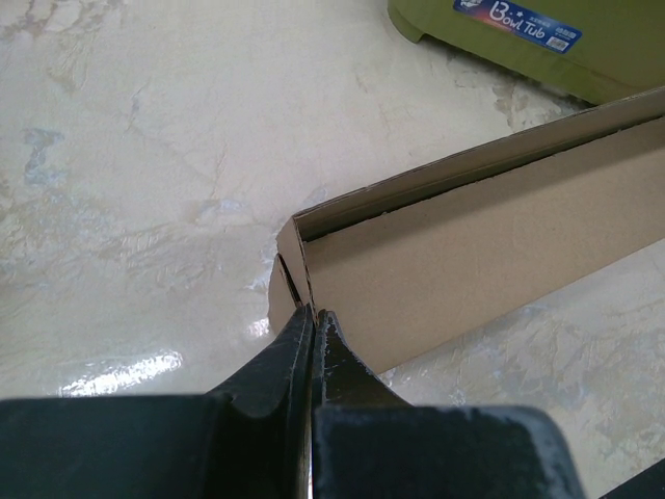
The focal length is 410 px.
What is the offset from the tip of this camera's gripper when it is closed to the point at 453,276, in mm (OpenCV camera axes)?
(61, -14, 40)

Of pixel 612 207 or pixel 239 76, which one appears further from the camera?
pixel 239 76

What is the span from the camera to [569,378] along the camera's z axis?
36.3 centimetres

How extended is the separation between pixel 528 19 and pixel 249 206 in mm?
309

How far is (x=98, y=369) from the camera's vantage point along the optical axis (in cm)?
30.3

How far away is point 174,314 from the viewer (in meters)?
0.324

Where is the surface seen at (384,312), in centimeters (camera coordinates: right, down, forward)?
(2.0, 2.7, 18.1)

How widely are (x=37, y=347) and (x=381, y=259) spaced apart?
27.9cm

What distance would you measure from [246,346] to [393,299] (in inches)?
7.14

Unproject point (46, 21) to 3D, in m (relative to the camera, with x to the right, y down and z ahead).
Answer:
(-0.280, -0.222, 0.384)

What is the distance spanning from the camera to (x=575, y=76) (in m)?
0.412

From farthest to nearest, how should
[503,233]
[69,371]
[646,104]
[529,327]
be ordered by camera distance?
[529,327] > [69,371] > [646,104] > [503,233]

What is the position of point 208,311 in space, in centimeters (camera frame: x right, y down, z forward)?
(-10.6, 4.7, 32.9)

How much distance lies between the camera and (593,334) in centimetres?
38.0

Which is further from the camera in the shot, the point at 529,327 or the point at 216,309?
the point at 529,327

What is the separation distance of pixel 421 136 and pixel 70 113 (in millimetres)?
331

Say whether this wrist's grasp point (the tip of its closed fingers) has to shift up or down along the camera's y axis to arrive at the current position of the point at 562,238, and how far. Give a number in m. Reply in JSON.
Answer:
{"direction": "up", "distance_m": 0.031}

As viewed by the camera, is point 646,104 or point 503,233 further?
point 646,104

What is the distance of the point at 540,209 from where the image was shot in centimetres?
20.2

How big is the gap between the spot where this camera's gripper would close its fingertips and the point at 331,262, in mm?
44

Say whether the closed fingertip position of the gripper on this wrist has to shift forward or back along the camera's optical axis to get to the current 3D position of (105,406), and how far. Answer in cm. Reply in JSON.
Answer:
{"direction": "back", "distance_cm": 11.5}

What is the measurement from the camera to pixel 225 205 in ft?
1.175

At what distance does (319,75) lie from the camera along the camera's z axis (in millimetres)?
417

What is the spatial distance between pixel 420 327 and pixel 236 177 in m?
0.250

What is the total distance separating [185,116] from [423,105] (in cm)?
24.0

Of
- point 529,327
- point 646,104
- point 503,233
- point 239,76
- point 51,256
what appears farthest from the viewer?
point 239,76

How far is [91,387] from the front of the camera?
29.9cm
